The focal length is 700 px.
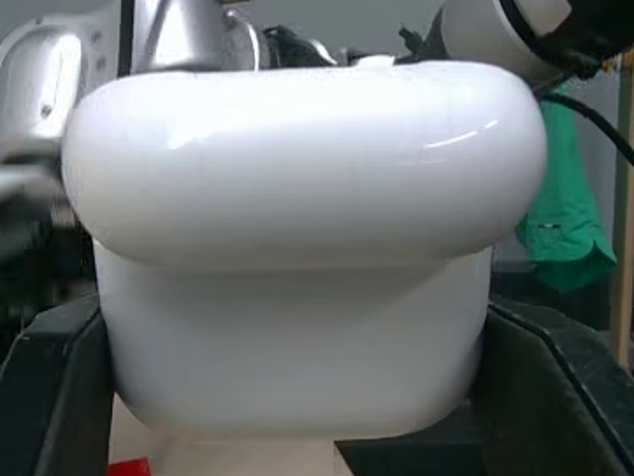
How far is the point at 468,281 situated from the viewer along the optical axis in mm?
86

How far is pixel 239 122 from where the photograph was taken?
71 mm

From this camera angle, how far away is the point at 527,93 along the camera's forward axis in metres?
0.08

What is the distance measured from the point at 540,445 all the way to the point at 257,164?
43 mm

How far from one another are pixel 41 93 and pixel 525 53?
216 millimetres

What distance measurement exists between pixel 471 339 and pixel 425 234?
0.072 feet

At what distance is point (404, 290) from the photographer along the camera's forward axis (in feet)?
0.28

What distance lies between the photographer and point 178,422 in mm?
89

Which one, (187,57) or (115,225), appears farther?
(187,57)

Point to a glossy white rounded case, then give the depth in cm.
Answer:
(301, 234), 7.3 cm

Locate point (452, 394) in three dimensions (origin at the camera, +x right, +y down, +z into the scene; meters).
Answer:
(0.017, 0.020, 0.091)

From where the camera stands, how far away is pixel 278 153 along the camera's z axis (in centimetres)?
7.1

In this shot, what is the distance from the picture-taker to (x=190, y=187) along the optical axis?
0.229 feet

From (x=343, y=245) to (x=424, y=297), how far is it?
0.02 meters

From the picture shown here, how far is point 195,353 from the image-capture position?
0.283 feet

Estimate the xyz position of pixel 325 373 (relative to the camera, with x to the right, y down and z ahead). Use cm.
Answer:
(0.1, 1.7, 8.9)
